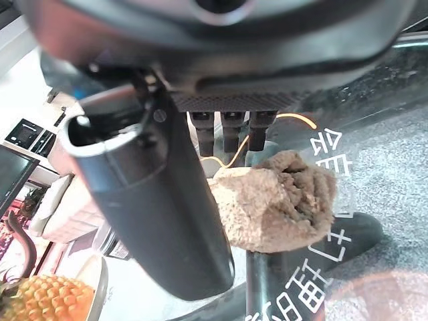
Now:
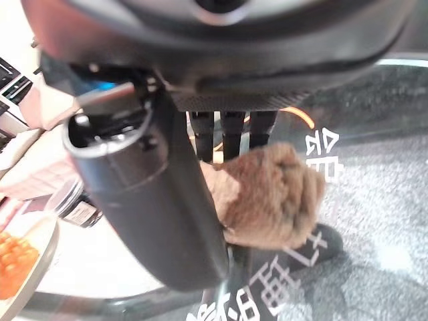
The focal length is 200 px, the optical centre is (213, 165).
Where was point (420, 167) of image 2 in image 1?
[424, 148]
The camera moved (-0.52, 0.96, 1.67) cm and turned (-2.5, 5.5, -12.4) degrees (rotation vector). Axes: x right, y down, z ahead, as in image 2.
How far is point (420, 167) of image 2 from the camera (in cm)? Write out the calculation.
Same point in image 1: (424, 148)
Lens distortion: small
Without the rotation = (424, 148) rotated by (2.5, -5.5, 12.4) degrees = (387, 181)
Parallax in x = 387 − 420 = -33 px
Pixels from centre = 387 − 213 = 174 px
Depth = (focal length × move right − pixels from centre × move ahead) ÷ parallax = (200 × (-0.52) − 174 × 1.67) ÷ (-33) = (-104 − 290.58) ÷ (-33) = -394.58 ÷ (-33) = 12.0 cm
